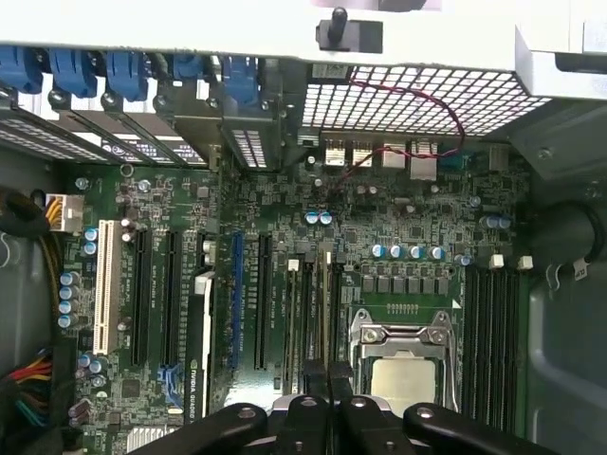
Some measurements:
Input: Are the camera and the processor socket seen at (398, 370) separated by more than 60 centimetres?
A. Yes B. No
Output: B. No
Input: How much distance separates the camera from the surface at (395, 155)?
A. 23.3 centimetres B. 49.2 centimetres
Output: A. 23.3 centimetres
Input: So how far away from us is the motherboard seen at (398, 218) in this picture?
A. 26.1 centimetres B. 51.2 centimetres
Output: A. 26.1 centimetres
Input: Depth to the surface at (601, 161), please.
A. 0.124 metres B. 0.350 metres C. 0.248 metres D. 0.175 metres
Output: D. 0.175 metres
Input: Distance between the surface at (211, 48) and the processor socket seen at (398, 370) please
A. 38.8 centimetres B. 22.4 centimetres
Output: B. 22.4 centimetres
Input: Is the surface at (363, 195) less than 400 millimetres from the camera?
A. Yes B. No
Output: A. Yes
